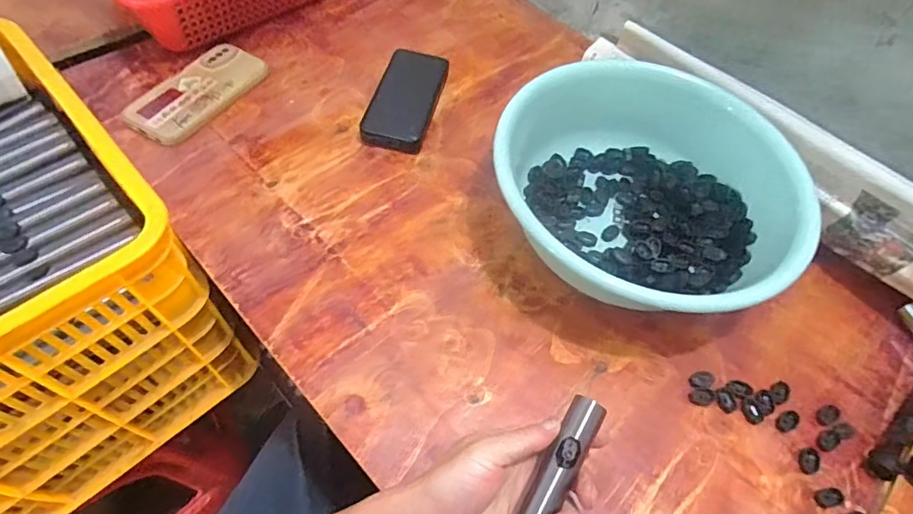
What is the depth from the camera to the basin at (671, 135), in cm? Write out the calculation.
Opposite edges: (498, 186), (814, 186)
Real size across the view: about 31.7 cm
Apparent size = 814 - 498 = 316 px
Focal length: about 500 px
Distance from the camera = focal length * real size / apparent size = 500 * 31.7 / 316 = 50.2 cm
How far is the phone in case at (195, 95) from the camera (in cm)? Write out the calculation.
Opposite edges: (140, 132), (254, 56)
Real size across the view: about 16.5 cm
Apparent size = sqrt((254 - 140)^2 + (132 - 56)^2) = 137 px
Distance from the camera = focal length * real size / apparent size = 500 * 16.5 / 137 = 60.2 cm
